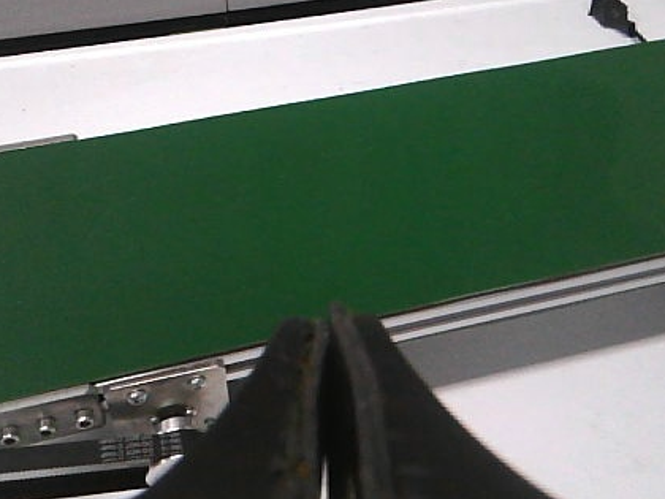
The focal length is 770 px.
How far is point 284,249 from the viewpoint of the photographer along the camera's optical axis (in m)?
0.366

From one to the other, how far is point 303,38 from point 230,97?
86mm

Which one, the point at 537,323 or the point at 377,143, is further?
the point at 377,143

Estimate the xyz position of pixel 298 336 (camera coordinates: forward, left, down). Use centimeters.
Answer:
(11.0, 0.5, 1.2)

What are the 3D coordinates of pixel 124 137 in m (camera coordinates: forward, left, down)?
(0.414, 0.112, -0.060)

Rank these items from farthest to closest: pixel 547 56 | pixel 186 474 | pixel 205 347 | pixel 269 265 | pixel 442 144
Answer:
pixel 547 56 > pixel 442 144 > pixel 269 265 > pixel 205 347 > pixel 186 474

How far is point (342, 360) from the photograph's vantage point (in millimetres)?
106

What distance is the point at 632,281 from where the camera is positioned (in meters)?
0.370

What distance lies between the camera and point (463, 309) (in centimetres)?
35.1

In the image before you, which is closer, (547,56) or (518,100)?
(518,100)

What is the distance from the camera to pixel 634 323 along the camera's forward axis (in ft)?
1.332

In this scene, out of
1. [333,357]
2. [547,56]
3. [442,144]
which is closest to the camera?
[333,357]

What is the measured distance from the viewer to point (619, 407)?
391 mm

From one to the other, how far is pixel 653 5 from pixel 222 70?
0.346m

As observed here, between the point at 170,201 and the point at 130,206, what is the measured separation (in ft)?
0.063

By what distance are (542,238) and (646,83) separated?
13.9 centimetres

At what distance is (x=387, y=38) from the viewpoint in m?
0.586

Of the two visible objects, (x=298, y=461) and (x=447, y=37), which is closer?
(x=298, y=461)

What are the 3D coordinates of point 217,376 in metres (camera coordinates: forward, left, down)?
(0.334, 0.049, 0.053)

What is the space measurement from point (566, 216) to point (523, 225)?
2.2 cm

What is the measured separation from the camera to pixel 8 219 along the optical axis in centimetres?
37.7

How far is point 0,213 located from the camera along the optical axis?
1.245 ft

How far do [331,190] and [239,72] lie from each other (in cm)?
20.9
